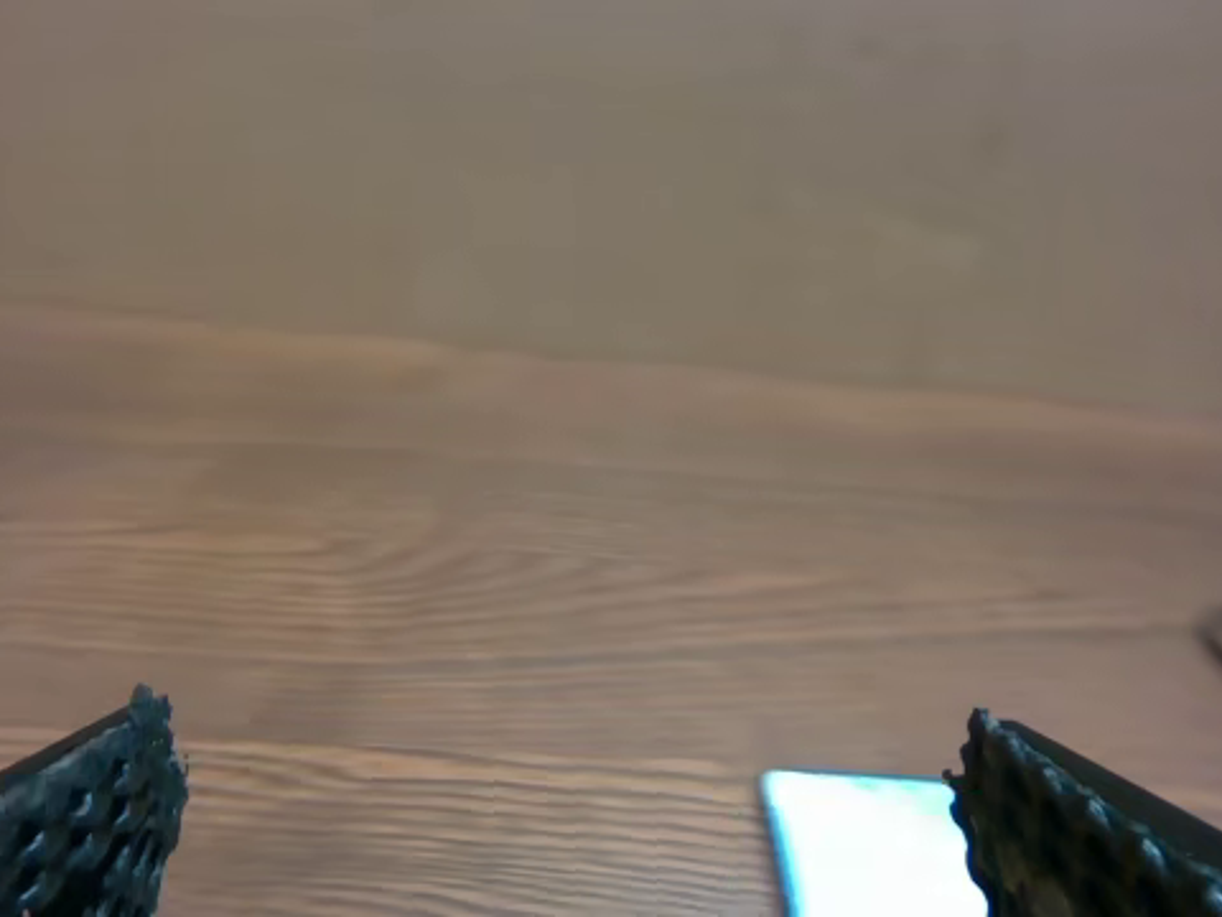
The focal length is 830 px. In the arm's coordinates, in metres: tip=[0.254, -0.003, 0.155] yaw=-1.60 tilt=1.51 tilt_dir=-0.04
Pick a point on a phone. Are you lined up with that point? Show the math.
Phone: pixel (866, 831)
Spot straight below the gripper: below the image
Error right in the image ≈ 0.119 m
Error up in the image ≈ 0.112 m
Image right, in the arm's axes = (cos(yaw), sin(yaw)) = (cos(-1.60), sin(-1.60)) = (-0.029, -1.000)
Image up, in the arm's axes = (-sin(yaw), cos(yaw)) = (1.000, -0.029)
Move = error right · image right + error up · image up = 0.119 · (-0.029, -1.000) + 0.112 · (1.000, -0.029) = (0.109, -0.122) m
Goal = tip + move = (0.254, -0.003) + (0.109, -0.122) = (0.363, -0.125) m
Distance to move = √(0.109² + (-0.122)²) = 0.164 m
Lined up (within 0.02 m)? 0.164 ≥ 0.02, so no
